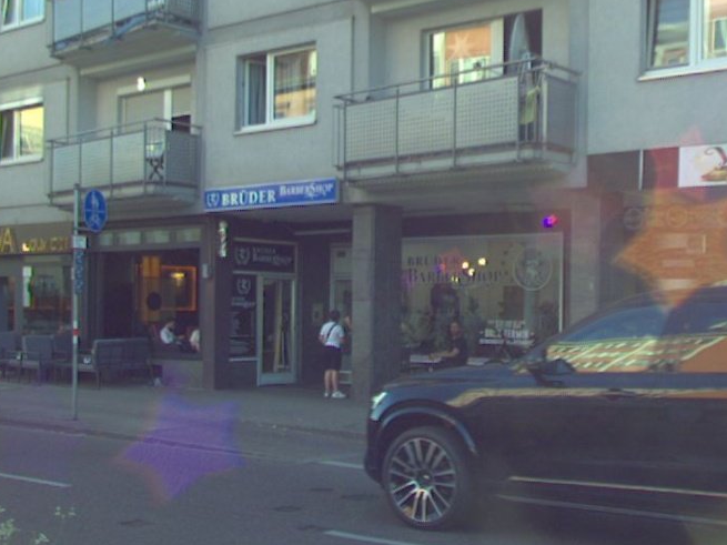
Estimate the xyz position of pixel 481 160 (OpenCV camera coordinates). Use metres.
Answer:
(1.55, -1.44, 14.94)

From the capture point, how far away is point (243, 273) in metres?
20.5

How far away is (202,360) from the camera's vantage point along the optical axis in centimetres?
1989

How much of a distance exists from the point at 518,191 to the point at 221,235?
6026mm

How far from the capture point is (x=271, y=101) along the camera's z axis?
1888 centimetres

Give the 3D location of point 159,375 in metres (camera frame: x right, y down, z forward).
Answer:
(-3.93, 1.91, 20.95)

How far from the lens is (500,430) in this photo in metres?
8.00

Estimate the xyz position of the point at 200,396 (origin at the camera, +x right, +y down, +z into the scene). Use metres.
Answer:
(-2.81, 2.07, 18.83)

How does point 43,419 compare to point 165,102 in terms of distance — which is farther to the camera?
point 165,102

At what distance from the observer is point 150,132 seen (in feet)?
67.9

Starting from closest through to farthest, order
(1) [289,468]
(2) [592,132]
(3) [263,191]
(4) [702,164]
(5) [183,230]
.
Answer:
(1) [289,468], (4) [702,164], (2) [592,132], (3) [263,191], (5) [183,230]

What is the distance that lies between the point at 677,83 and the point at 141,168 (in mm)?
9220

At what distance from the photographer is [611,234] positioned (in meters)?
15.3

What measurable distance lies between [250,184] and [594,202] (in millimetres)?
6273

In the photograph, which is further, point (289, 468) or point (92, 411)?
point (92, 411)

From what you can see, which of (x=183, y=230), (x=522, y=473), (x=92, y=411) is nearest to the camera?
(x=522, y=473)

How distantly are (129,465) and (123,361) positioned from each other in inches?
357

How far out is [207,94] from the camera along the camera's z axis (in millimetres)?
19566

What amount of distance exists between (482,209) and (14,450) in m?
8.72

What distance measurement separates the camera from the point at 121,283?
25.8m

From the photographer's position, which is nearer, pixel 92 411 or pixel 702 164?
pixel 702 164

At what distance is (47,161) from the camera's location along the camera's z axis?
22442 mm

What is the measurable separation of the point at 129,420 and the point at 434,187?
5.55 m
